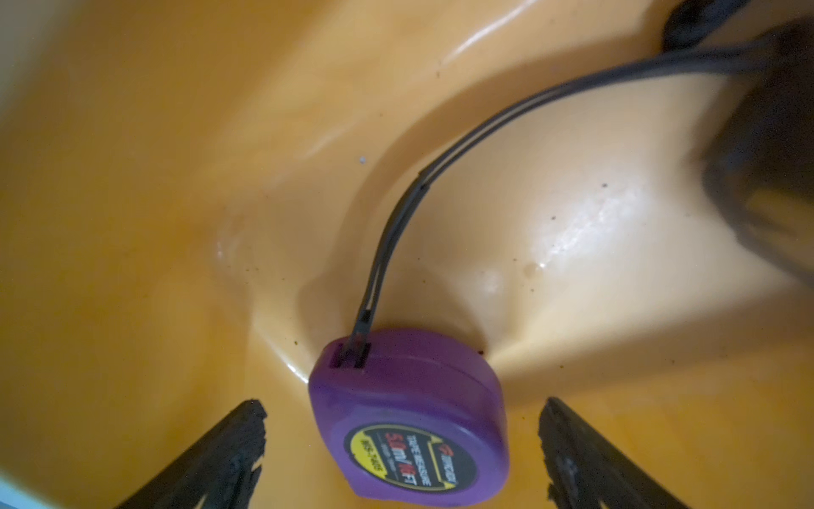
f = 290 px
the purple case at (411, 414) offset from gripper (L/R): 0.1 in to the right
